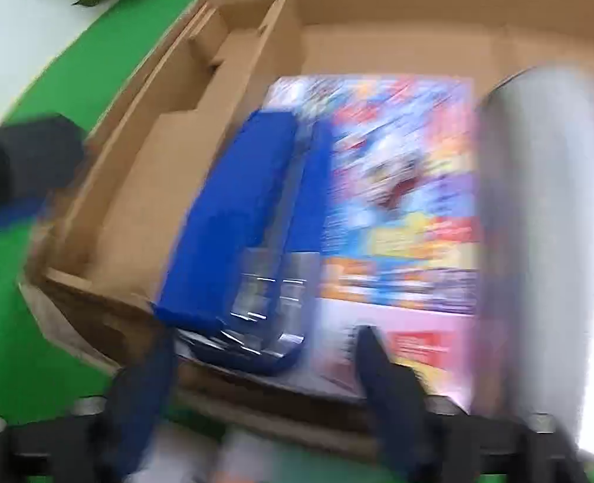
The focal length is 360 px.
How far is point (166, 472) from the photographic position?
0.130 m

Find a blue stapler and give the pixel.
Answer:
(246, 231)

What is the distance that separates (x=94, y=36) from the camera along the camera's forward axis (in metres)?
0.573

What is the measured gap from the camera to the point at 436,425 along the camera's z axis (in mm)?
77

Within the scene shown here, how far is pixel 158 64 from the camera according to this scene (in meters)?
0.227

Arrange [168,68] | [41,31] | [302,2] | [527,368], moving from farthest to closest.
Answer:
1. [41,31]
2. [302,2]
3. [168,68]
4. [527,368]

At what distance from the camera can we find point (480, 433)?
7.2 cm

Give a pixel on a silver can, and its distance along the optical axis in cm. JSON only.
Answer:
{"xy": [553, 242], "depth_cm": 11.1}

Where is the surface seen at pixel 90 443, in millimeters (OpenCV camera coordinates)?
(-46, 47, 64)

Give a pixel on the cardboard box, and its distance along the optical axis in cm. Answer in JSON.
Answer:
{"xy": [381, 0], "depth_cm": 26.8}

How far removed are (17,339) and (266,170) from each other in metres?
0.275

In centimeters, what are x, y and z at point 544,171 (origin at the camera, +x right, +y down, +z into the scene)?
(10.2, -2.8, 12.1)

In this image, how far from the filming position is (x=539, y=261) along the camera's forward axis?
11.4 centimetres

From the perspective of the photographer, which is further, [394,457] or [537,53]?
[537,53]

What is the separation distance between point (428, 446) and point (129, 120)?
0.229m

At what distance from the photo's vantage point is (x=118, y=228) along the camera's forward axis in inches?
7.49

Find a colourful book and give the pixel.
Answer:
(405, 183)

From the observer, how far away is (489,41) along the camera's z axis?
25.4 cm

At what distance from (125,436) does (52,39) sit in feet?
2.726

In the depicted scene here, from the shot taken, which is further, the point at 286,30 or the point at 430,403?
the point at 286,30

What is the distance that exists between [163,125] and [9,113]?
1.911 ft
